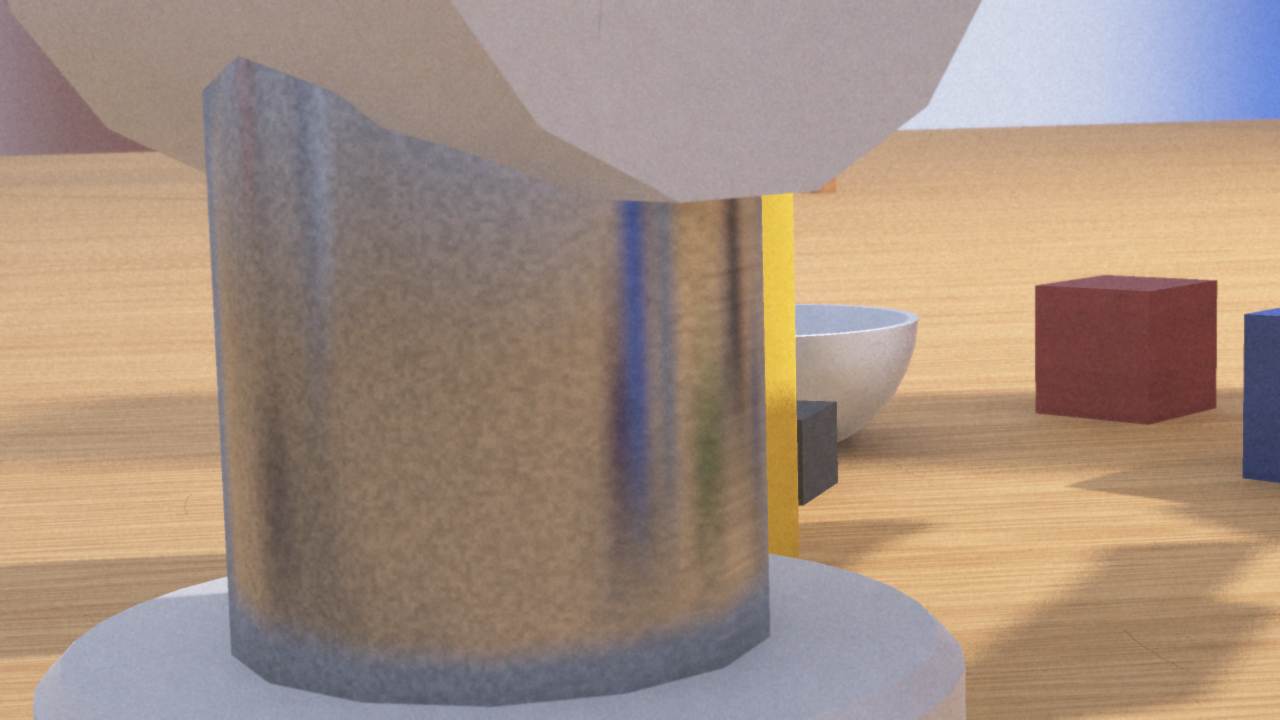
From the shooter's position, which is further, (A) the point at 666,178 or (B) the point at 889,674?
(B) the point at 889,674

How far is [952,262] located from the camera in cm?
135.8

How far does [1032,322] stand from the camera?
3.334 feet

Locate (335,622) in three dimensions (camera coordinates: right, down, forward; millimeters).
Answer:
(-41, 35, 288)

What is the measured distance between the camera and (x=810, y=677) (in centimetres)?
29.4

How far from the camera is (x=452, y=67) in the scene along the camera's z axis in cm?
25.2

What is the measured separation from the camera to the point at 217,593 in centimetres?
35.3

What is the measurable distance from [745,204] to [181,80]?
82mm

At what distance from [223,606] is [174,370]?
0.596m

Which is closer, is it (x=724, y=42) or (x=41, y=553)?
(x=724, y=42)

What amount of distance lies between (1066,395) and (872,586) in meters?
0.403

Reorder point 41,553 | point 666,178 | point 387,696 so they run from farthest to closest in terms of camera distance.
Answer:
point 41,553
point 387,696
point 666,178

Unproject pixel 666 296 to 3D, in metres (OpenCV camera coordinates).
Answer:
(0.004, -0.008, 0.287)

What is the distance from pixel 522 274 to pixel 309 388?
33mm

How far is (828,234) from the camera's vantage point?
1.636 meters

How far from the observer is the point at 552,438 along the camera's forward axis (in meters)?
0.281

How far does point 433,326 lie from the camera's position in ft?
0.913

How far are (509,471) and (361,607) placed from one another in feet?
0.090

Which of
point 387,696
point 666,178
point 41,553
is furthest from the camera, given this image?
point 41,553

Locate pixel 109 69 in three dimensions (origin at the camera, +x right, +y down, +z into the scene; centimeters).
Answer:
(-7.9, -4.3, 31.9)

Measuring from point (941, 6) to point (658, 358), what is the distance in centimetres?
6.1

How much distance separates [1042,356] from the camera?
0.737 meters
